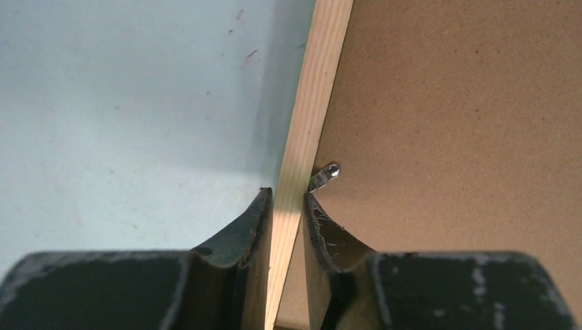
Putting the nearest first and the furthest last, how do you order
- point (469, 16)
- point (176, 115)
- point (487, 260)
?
point (487, 260) < point (469, 16) < point (176, 115)

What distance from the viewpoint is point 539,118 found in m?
0.145

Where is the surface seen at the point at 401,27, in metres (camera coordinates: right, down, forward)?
(0.050, -0.063, 0.133)

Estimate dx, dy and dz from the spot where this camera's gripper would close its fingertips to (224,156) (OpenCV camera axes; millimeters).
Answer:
(-36, -23, 13)

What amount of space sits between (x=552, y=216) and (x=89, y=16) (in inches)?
10.38

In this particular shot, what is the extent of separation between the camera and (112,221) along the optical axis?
17.7 centimetres

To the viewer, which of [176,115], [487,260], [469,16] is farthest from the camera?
[176,115]

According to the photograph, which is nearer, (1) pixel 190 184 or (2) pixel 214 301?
(2) pixel 214 301

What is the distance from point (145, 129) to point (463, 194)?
176 millimetres

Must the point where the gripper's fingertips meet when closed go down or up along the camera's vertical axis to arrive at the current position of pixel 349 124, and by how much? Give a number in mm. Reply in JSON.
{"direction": "up", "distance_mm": 39}

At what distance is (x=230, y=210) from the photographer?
0.173 metres

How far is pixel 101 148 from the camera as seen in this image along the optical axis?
162 mm

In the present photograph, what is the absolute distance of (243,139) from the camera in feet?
0.521

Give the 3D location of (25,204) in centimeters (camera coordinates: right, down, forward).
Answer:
(-16.0, 2.3, 17.4)

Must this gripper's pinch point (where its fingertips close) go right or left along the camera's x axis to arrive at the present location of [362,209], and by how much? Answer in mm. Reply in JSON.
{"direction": "right", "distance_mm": 40}

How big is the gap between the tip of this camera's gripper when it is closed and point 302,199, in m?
0.007

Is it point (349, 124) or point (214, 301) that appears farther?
point (349, 124)

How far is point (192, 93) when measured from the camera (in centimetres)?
15.1

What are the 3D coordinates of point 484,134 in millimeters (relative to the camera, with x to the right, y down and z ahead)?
(97, -16, 149)

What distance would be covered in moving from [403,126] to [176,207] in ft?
0.441

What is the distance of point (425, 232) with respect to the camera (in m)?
0.168

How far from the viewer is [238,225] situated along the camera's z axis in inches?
3.90

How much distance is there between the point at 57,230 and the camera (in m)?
0.180

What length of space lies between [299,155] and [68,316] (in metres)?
0.120

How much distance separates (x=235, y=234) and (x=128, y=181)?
0.109 metres

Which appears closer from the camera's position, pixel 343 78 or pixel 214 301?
pixel 214 301

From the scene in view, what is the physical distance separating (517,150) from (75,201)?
24.8 cm
